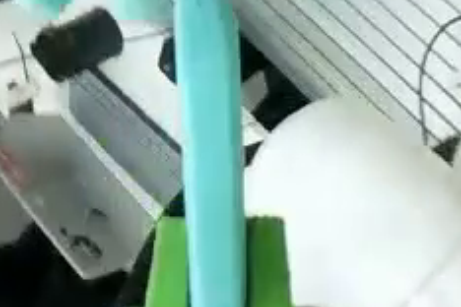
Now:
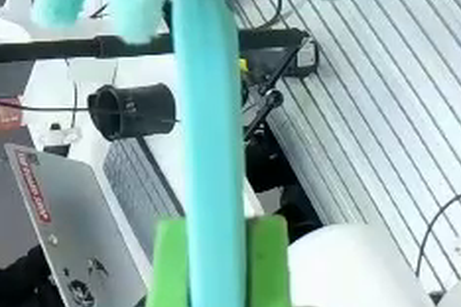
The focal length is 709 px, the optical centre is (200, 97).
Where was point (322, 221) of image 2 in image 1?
[305, 95]
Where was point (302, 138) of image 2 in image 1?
[261, 18]
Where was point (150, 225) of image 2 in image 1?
[137, 158]
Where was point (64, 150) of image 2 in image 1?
[28, 107]
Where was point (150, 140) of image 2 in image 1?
[105, 68]
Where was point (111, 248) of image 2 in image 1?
[105, 191]
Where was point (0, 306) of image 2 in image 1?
[27, 278]
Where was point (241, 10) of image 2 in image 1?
out of view
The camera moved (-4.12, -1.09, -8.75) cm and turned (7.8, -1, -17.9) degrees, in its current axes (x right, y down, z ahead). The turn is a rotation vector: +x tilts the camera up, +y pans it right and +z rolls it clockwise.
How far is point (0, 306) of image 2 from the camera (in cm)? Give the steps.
In image 1: (27, 278)
Lens distortion: too large to triangulate
Estimated depth ≈ 170.7 cm
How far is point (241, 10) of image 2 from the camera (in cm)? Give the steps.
In image 1: out of view, so can't triangulate
Estimated depth ≈ 108.7 cm
